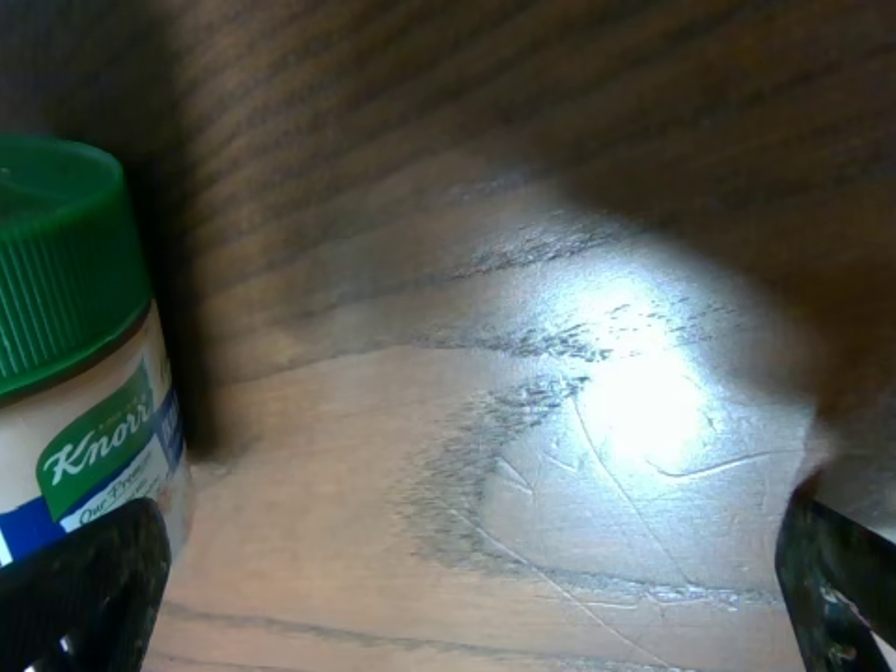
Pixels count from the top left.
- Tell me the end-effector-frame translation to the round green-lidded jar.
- Left: 6 cm, up: 2 cm, back: 0 cm
